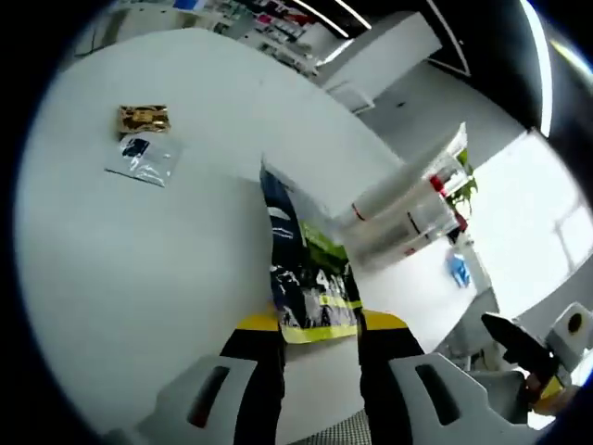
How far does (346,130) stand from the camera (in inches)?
23.75

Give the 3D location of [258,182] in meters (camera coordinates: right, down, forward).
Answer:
(-0.059, -0.047, 0.188)

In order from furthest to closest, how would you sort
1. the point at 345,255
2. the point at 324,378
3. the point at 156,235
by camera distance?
1. the point at 345,255
2. the point at 324,378
3. the point at 156,235

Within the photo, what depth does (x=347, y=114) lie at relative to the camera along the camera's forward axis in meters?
0.878

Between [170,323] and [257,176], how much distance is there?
15.7 cm

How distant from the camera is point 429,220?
0.175 meters

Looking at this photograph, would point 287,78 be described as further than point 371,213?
Yes

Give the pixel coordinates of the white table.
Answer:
(139, 278)

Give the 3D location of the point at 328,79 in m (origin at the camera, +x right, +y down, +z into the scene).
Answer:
(0.157, -1.928, 2.002)

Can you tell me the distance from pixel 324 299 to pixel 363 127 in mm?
1054

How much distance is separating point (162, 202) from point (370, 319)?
15.5cm

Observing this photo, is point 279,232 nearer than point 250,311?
No

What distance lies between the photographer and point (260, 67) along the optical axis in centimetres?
45.7

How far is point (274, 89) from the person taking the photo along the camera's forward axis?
39.1cm

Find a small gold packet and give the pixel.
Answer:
(144, 118)

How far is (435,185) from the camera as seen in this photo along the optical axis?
20.6 cm

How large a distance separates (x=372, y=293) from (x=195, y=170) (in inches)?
8.91

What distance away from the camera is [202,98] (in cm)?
19.5

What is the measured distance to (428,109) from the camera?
214.6 cm
